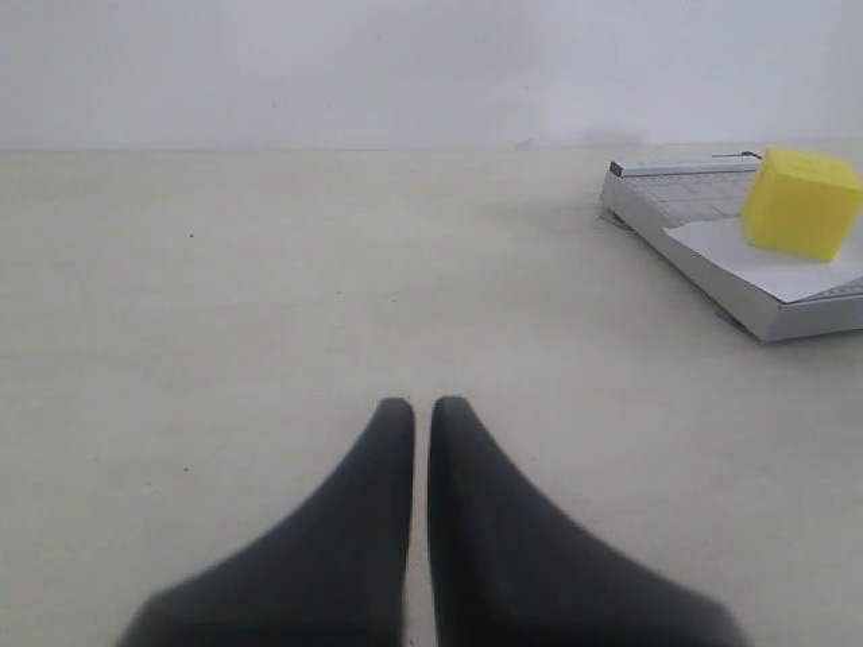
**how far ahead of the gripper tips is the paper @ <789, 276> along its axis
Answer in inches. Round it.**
about 13 inches

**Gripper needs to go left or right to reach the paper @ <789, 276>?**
right

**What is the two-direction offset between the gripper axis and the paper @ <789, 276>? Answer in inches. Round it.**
right by 11 inches, down by 3 inches

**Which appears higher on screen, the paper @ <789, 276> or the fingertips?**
the paper @ <789, 276>

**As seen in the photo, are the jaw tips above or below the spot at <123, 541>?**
above

